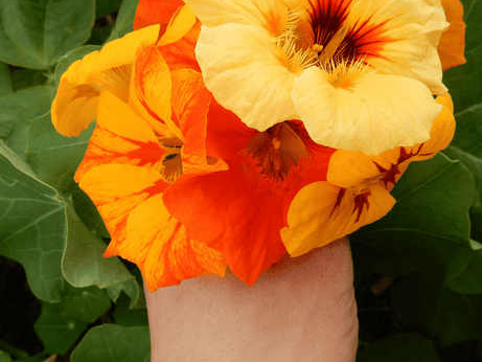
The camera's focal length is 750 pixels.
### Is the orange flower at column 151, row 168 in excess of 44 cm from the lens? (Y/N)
N

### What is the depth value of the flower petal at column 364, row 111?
15.5 cm

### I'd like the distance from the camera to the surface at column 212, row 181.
17.6 cm

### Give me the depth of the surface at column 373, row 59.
17.5 cm

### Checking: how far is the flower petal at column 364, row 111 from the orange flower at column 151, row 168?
5.5 cm

